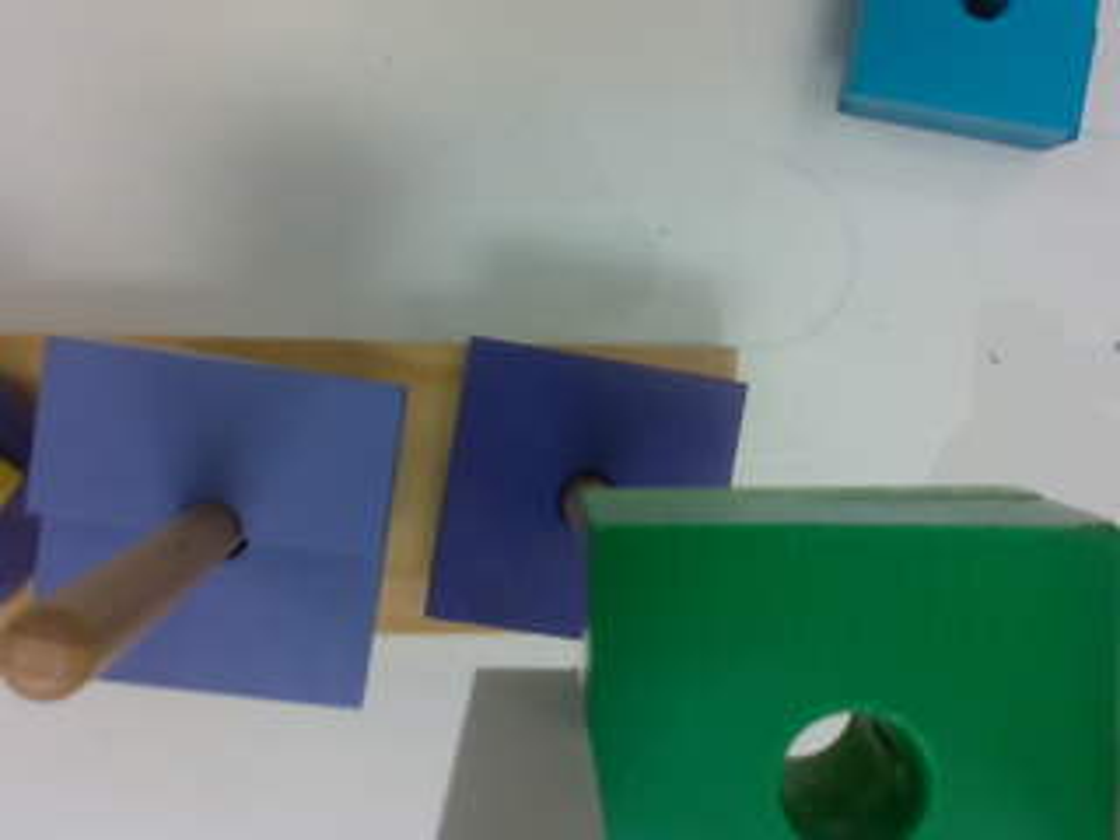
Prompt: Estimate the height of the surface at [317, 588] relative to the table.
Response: Its height is 82 mm.

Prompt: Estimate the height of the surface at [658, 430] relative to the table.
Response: It's 36 mm up.

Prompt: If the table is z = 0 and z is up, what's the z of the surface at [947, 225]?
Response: Its height is 0 mm.

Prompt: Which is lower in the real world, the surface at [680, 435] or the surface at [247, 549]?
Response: It's the surface at [680, 435].

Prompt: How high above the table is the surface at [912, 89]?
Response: Its height is 24 mm.

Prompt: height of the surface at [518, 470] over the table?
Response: Its height is 36 mm.

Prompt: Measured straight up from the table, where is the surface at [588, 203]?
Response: Its height is 0 mm.

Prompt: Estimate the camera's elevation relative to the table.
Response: It's 328 mm up.

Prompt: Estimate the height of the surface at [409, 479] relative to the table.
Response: Its height is 22 mm.

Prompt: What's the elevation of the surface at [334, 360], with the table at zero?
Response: Its height is 19 mm.

